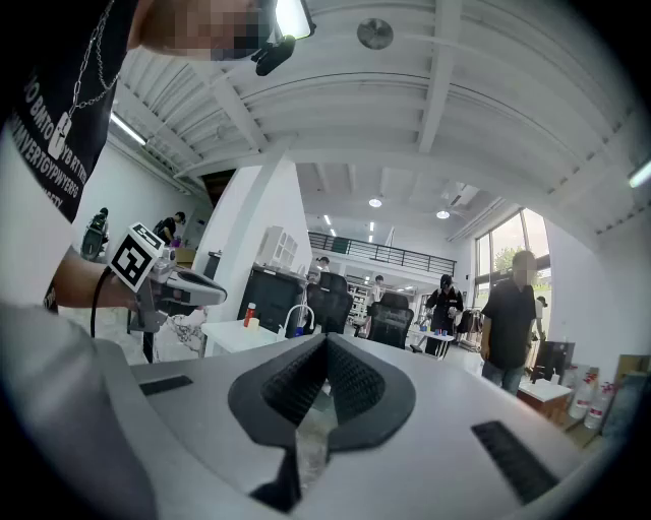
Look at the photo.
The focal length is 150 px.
Q: Estimate depth: point (336, 291).
A: Roughly 1.39 m from the viewpoint.
Q: From where the camera is, is point (214, 284) the more distant one compared to point (221, 156)? Reply YES or NO.
A: NO
Q: How far into the scene is point (435, 330), counting from the camera?
A: 1.68 m from the camera.
Q: Point (377, 212) to point (435, 330), how far?
A: roughly 6.74 m
Q: Give the depth of point (411, 272) relative to the camera.
A: Roughly 6.35 m from the viewpoint.
Q: Where along the depth axis is point (377, 144), counting from the camera?
A: Roughly 1.30 m from the viewpoint.
Q: Is point (377, 212) less than 10 m from the camera? Reply YES or NO.
A: YES
Q: Estimate the real-world distance between point (221, 156) and point (214, 284).
A: Straight line: 2.72 m.
